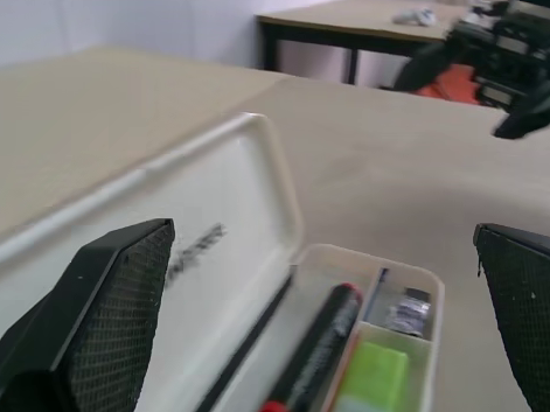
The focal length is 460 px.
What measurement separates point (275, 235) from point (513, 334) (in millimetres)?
186

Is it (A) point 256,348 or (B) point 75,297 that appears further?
(A) point 256,348

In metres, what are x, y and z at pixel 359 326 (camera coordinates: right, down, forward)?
(0.043, 0.061, 0.231)

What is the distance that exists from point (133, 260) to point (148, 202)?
10.0 cm

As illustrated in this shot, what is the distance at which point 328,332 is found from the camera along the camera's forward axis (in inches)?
8.85

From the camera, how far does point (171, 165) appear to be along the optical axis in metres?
0.19

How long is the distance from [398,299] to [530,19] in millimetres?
203

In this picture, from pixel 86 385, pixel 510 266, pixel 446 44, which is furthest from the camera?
pixel 446 44

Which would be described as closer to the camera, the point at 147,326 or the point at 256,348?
the point at 147,326

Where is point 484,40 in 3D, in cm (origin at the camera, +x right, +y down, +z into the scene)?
(14.3, -11.4, 30.8)

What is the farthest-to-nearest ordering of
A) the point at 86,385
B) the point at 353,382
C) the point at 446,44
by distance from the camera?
the point at 446,44 > the point at 353,382 > the point at 86,385

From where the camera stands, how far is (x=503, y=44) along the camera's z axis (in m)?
0.30

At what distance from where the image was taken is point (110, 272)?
7.2 centimetres

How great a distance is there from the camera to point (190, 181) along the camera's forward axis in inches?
7.76

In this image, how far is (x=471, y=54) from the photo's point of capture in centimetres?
31.6

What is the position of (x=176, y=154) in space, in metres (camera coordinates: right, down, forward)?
(-0.040, -0.021, 0.190)

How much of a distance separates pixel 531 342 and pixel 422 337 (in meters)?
0.16

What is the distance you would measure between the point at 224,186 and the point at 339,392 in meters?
0.11

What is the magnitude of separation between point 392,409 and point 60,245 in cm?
14.4

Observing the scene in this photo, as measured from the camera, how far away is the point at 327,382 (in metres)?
0.21

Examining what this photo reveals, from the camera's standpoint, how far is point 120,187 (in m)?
0.16

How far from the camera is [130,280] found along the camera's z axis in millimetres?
78

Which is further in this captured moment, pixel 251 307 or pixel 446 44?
pixel 446 44
